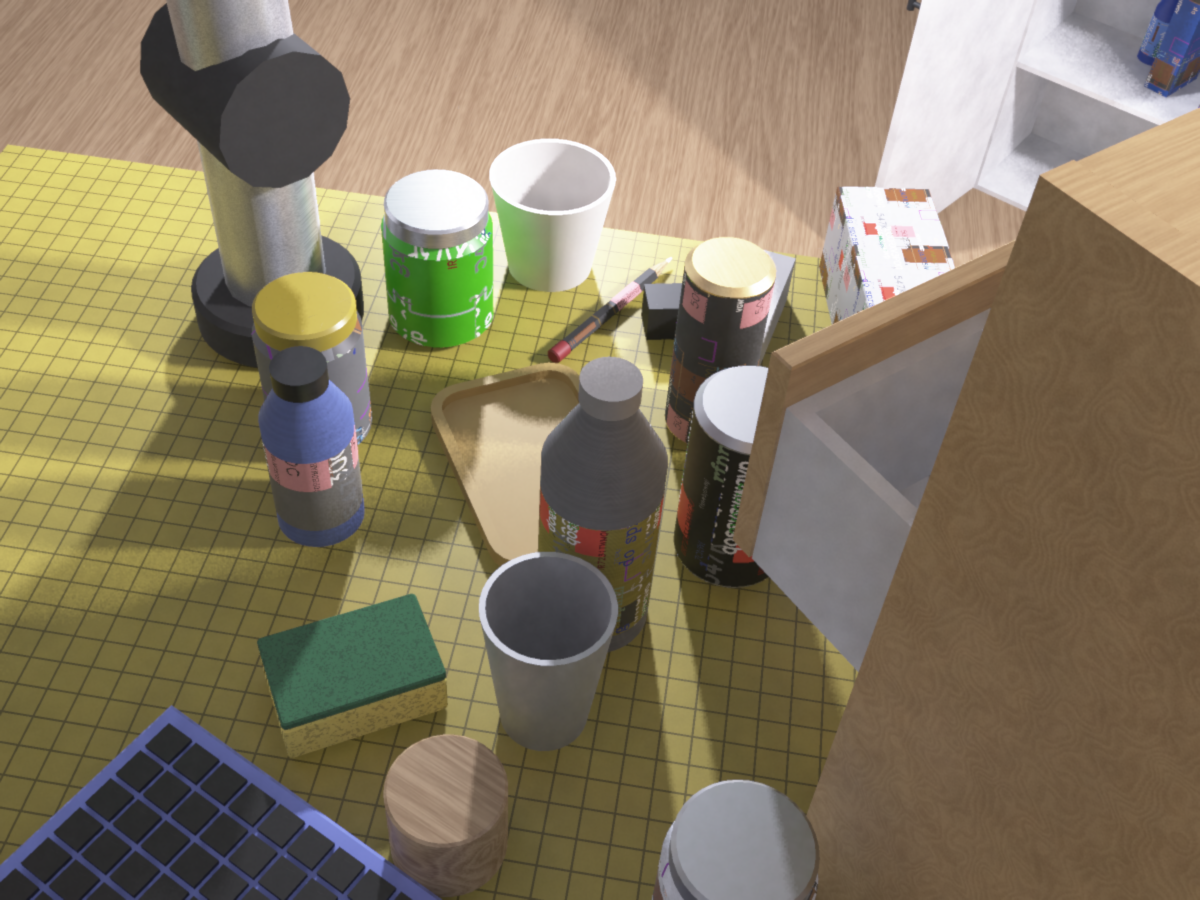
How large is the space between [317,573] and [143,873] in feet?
0.647

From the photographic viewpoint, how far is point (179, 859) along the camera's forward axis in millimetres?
618

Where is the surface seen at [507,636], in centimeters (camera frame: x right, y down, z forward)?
(-4.8, 9.6, 67.6)

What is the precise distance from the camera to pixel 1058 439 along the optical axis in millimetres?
372

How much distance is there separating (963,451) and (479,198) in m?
0.495

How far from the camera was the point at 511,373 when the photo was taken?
0.859 m

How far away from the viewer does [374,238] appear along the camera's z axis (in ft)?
3.155

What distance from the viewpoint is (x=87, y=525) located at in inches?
30.29

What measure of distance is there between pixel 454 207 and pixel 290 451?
8.25 inches

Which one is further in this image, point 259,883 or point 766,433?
point 259,883

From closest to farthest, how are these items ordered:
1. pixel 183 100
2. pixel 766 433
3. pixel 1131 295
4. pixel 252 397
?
pixel 1131 295, pixel 766 433, pixel 183 100, pixel 252 397

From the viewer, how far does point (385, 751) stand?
0.681 m

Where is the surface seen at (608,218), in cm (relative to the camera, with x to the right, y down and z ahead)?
(1.4, -38.2, 217.3)

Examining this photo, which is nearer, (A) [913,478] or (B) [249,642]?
(A) [913,478]

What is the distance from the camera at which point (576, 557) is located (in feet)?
2.141

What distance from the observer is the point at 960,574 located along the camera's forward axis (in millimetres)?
434

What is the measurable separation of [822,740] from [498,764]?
0.185 meters
